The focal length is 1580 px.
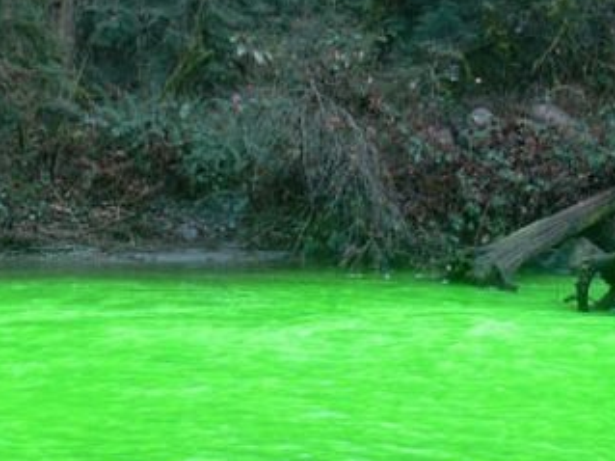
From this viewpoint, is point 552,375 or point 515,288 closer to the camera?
point 552,375

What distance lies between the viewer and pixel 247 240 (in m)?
15.2

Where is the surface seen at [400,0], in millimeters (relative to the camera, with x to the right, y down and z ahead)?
(1228, -3036, 21009)

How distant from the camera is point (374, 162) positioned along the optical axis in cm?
1362

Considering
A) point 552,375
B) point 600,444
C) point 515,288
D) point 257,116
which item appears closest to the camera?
point 600,444

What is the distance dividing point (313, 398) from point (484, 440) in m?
1.11

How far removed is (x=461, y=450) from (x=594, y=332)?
138 inches

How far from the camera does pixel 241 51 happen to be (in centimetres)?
1519

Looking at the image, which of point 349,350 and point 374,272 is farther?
point 374,272

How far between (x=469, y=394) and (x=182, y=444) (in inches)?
64.7

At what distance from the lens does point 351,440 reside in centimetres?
579

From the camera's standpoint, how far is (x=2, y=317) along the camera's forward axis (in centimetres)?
974

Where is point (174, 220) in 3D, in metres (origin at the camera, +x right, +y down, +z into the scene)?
(-1.31, -0.09, 15.81)

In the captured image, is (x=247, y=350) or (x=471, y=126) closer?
(x=247, y=350)

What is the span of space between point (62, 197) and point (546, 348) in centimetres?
848

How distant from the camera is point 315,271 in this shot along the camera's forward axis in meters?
13.8

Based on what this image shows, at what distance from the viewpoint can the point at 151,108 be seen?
16.8m

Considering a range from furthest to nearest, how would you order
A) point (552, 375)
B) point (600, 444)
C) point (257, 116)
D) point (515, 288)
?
point (257, 116), point (515, 288), point (552, 375), point (600, 444)

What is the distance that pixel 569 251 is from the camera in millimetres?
13633

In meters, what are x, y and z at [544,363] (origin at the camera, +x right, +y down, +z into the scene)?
(1.18, 0.66, 7.78)

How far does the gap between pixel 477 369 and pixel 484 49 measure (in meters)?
13.0

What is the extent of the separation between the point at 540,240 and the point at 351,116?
2.34 meters

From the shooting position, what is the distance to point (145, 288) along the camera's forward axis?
1199cm
